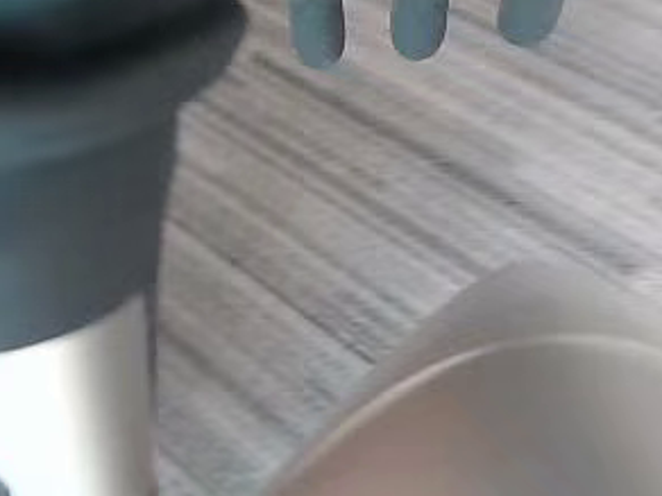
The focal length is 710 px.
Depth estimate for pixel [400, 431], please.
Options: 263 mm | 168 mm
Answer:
168 mm
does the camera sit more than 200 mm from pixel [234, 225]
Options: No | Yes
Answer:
Yes
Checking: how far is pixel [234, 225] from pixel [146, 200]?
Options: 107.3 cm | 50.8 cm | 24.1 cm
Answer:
50.8 cm
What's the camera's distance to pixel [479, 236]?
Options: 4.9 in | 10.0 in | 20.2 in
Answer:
20.2 in
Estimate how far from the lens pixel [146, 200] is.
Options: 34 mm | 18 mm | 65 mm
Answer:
65 mm
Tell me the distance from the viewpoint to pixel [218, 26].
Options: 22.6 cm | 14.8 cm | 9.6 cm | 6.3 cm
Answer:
6.3 cm
